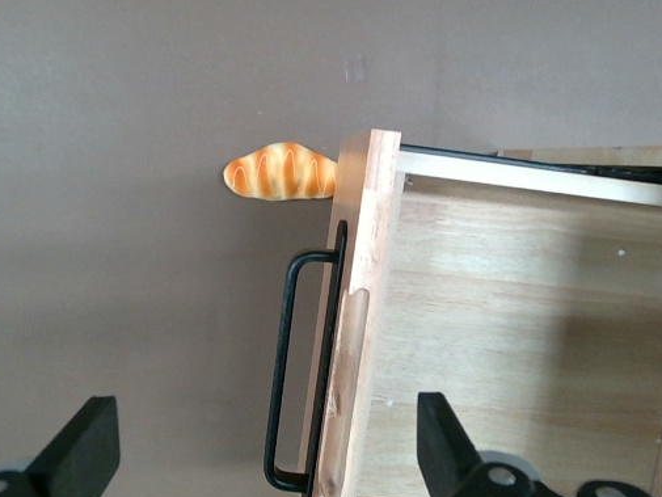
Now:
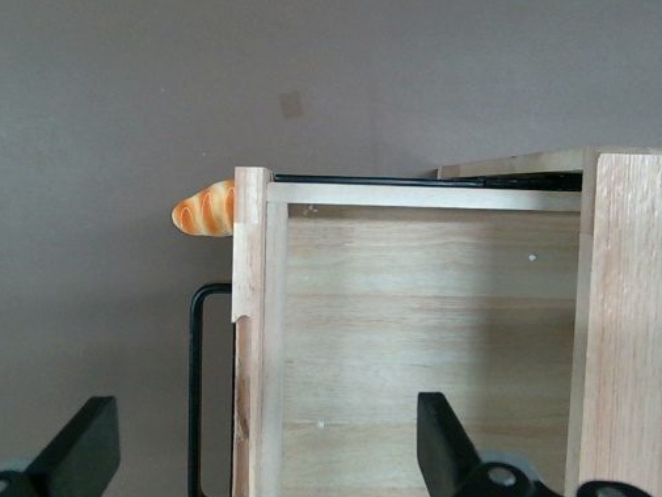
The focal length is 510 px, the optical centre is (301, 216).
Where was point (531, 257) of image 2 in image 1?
[620, 252]
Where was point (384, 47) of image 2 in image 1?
[459, 20]
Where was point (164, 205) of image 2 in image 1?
[213, 162]
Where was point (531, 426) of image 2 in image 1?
[596, 420]
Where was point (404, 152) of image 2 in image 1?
[466, 132]
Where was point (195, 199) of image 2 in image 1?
[251, 159]
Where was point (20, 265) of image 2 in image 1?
[55, 211]
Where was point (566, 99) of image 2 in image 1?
[635, 93]
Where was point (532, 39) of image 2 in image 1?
[609, 28]
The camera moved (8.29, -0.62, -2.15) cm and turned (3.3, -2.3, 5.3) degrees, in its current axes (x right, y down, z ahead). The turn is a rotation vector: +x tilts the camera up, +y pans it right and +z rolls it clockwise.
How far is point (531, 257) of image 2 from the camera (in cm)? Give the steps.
Match in image 1: (620, 252)
Lens distortion: small
With the camera's turn undone = (620, 252) rotated by (-3.3, 2.3, -5.3) degrees = (654, 251)
Disparity in x = 654 - 531 = 123 px
Pixels from centre = 654 - 301 = 353 px
Depth = (focal length * move right - pixels from centre * move ahead) / disparity = (510 * 8.29 - 353 * (-2.15)) / 123 = (4227.9 - (-758.95)) / 123 = 4986.85 / 123 = 40.5 cm
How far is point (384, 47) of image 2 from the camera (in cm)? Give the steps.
Match in image 1: (459, 20)
Lens distortion: small
With the camera's turn undone = (459, 20) rotated by (-3.3, 2.3, -5.3) degrees = (461, 36)
Disparity in x = 461 - 384 = 77 px
Pixels from centre = 461 - 301 = 160 px
Depth = (focal length * move right - pixels from centre * move ahead) / disparity = (510 * 8.29 - 160 * (-2.15)) / 77 = (4227.9 - (-344)) / 77 = 4571.9 / 77 = 59.4 cm
